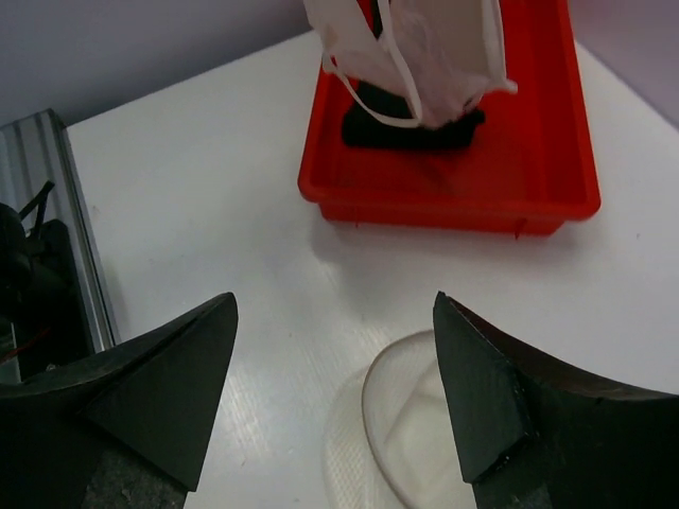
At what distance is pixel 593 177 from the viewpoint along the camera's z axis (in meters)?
0.401

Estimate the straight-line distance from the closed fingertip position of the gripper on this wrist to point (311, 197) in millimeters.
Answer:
274

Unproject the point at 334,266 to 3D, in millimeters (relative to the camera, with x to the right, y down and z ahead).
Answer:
(-15, 16, 462)

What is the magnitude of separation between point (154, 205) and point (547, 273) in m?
0.464

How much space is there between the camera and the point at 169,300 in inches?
17.98

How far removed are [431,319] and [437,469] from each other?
0.138m

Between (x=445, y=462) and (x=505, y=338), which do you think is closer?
(x=505, y=338)

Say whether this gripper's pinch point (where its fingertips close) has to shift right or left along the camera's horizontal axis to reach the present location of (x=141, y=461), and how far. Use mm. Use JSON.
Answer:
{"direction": "left", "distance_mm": 36}

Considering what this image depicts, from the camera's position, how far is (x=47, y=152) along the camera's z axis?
55.0 centimetres

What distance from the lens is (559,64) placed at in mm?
493

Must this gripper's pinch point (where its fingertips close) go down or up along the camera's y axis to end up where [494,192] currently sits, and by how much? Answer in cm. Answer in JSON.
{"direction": "up", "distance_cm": 8.8}

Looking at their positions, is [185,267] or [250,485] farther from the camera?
[185,267]

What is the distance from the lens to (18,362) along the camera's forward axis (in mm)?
424

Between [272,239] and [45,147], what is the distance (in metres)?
0.349

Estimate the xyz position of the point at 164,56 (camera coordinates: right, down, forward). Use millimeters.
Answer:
(-263, -281, 594)

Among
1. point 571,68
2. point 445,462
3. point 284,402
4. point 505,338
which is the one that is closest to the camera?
point 505,338

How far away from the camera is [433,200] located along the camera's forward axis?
1.312 feet

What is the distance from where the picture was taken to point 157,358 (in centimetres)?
9.0

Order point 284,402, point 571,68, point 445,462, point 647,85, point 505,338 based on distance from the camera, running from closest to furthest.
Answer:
1. point 505,338
2. point 445,462
3. point 284,402
4. point 571,68
5. point 647,85

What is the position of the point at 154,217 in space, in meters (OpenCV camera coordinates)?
(-0.235, -0.042, 0.503)

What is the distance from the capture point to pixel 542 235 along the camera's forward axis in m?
0.460

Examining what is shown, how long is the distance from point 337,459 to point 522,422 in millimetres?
348

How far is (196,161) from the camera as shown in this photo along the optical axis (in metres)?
0.536

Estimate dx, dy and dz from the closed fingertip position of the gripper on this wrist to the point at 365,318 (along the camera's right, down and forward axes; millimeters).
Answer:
(23, 51, 285)

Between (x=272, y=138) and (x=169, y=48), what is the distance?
0.215m

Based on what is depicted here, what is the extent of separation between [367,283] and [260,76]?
0.351 metres

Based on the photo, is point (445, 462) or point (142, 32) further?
point (142, 32)
